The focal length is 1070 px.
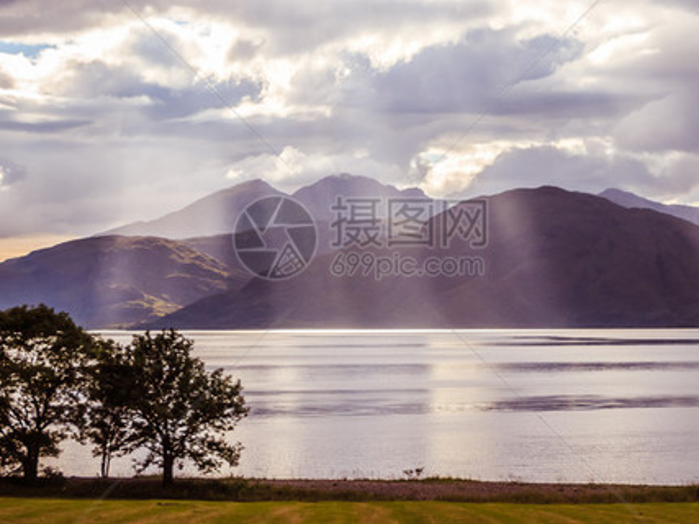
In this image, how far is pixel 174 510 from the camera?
35.0 meters

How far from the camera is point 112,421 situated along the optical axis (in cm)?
5694

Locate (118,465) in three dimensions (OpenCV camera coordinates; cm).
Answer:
(-1495, 1322, 6954)

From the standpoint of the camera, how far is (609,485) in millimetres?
55325

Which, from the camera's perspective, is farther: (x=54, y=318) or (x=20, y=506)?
(x=54, y=318)

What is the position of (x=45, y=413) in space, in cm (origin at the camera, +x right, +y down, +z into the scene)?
(-1578, 786, 5561)

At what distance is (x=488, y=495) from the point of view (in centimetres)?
4898

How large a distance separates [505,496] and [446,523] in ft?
61.5

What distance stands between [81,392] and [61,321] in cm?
396

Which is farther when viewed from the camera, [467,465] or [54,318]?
[467,465]

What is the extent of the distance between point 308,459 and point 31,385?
2284 cm

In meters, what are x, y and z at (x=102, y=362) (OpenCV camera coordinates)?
(-13.07, 5.34, 56.66)

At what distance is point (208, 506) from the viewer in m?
36.7

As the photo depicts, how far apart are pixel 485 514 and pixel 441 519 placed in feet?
7.26

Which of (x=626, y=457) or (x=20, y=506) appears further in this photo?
(x=626, y=457)

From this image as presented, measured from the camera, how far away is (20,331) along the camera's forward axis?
57.4 metres

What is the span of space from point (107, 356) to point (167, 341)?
3.30 meters

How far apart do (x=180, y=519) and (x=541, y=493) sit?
2378cm

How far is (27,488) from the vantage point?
50.6m

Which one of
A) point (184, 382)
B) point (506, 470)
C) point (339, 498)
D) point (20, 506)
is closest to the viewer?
point (20, 506)

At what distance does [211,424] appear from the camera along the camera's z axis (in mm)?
56156

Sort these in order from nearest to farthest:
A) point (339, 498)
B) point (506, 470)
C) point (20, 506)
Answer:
point (20, 506) < point (339, 498) < point (506, 470)

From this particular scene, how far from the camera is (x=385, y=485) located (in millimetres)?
54768
